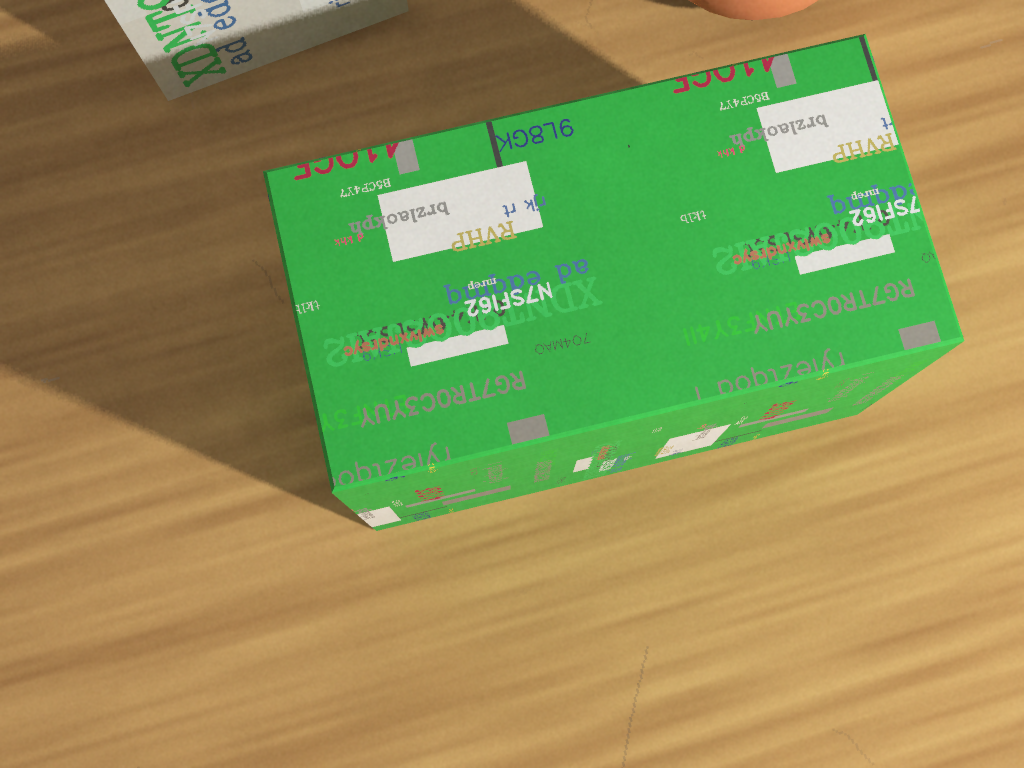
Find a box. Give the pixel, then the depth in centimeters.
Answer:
(608, 282), 23.8 centimeters

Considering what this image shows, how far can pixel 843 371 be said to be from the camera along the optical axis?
0.237 m

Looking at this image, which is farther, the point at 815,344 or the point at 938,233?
the point at 938,233

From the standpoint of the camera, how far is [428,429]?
23.3cm

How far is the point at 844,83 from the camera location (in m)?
0.246

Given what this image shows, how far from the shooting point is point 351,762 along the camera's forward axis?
0.296 m

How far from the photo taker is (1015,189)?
32.3 cm

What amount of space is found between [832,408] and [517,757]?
107 mm

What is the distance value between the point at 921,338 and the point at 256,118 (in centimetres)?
17.8

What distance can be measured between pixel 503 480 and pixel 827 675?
0.093 metres

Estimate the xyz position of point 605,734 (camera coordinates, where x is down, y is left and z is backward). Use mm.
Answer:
(81, -22, -297)

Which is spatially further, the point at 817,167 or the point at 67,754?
the point at 67,754

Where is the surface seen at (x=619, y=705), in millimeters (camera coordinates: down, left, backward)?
(74, -25, -298)

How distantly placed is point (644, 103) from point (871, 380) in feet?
0.235

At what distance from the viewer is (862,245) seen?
0.786 feet

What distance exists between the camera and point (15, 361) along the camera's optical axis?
315 millimetres

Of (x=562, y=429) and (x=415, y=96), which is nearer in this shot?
(x=562, y=429)

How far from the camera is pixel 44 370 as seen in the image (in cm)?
31.5
